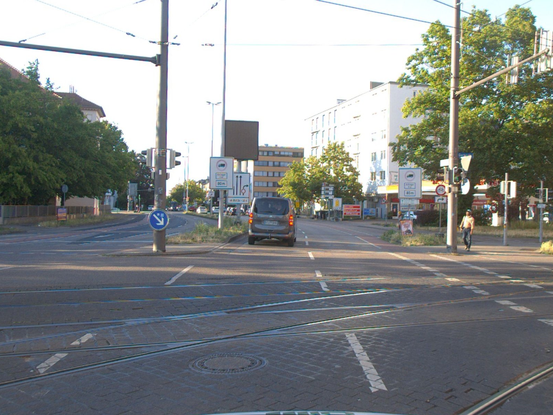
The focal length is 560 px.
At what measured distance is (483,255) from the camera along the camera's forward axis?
861 inches

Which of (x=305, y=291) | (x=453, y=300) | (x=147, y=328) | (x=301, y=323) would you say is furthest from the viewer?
(x=305, y=291)

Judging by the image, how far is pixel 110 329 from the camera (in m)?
7.08

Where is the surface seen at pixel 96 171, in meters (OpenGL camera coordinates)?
(-16.56, 3.14, -51.51)

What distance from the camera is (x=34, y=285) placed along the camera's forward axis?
1086 cm

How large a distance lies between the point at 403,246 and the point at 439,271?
11.8 metres

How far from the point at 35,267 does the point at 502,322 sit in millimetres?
11222

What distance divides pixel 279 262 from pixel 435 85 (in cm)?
2967

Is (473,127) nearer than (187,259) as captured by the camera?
No

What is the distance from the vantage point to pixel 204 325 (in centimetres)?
750

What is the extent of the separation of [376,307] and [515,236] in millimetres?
30848

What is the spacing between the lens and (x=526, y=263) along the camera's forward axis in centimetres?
1829

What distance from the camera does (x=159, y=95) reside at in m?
17.7

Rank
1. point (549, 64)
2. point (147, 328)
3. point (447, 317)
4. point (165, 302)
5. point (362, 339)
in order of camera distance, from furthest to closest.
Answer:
point (549, 64)
point (165, 302)
point (447, 317)
point (147, 328)
point (362, 339)

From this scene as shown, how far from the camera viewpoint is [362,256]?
19.4 m

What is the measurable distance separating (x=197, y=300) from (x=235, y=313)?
1.27 m

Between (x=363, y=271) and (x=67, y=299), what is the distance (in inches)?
299

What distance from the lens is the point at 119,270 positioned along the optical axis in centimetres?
1329

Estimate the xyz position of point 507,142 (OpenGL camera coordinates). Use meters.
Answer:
(15.27, 4.09, -36.77)

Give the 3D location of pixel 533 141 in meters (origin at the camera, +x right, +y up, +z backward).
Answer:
(16.22, 3.96, -35.13)

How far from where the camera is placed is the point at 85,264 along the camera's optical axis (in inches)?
588

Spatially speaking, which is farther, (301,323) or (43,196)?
(43,196)

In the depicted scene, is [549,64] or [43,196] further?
[43,196]
